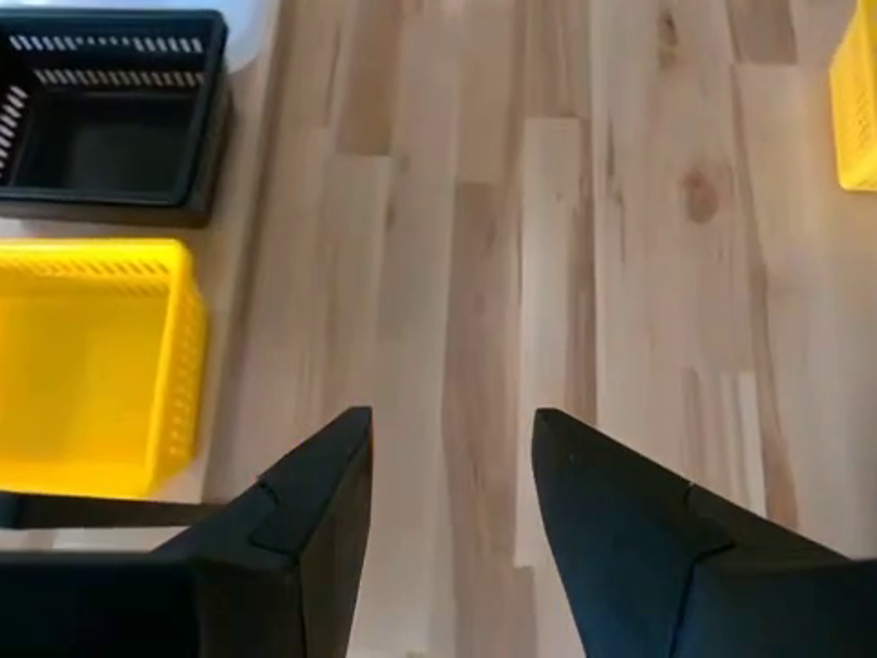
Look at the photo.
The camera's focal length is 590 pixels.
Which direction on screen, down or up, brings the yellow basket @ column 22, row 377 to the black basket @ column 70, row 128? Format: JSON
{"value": "up"}
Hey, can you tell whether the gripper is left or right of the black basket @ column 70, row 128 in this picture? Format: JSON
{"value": "right"}
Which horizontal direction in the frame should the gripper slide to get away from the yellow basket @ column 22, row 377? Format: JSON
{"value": "right"}
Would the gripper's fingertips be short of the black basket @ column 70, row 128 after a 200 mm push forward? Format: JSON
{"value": true}
